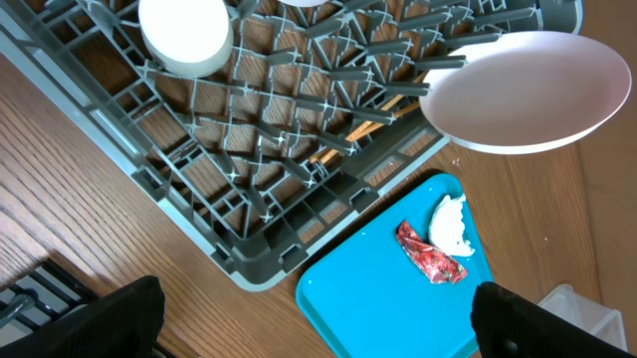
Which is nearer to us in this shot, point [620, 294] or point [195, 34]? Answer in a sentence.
Point [195, 34] is closest.
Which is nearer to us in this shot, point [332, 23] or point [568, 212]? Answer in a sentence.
Point [332, 23] is closest.
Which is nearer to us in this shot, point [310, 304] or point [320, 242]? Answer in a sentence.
Point [320, 242] is closest.
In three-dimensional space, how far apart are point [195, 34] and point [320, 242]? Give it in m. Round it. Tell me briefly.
Around 0.21 m.
